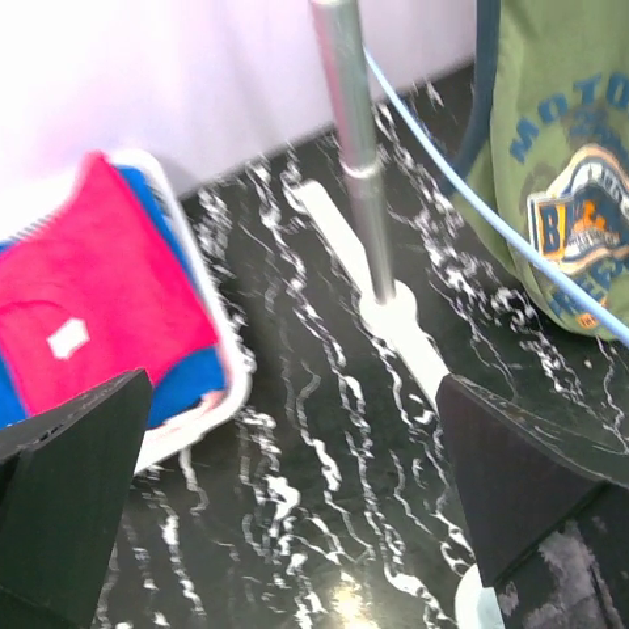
Prompt: In the direction the gripper is pointing, how far off is the navy fabric @ x=197, y=376?
Response: To be level with the navy fabric @ x=197, y=376, the gripper must still advance 17.5 centimetres.

Prompt: In which direction and by how much should the end effector translate sideways to align with the navy fabric @ x=197, y=376?
Response: Lining my fingers up with the navy fabric @ x=197, y=376 takes a sideways move of 9.1 centimetres left.

Prompt: Sideways move to line up with the green fabric @ x=599, y=85, please.
Response: In the left-right direction, the green fabric @ x=599, y=85 is displaced from the claw by 21.0 centimetres right.

Prompt: If we only count the gripper's forward direction, how far is the green fabric @ x=599, y=85 from the fingertips?
Response: Only counting the approach direction, the green fabric @ x=599, y=85 is forward of the fingertip plane by 27.3 centimetres.

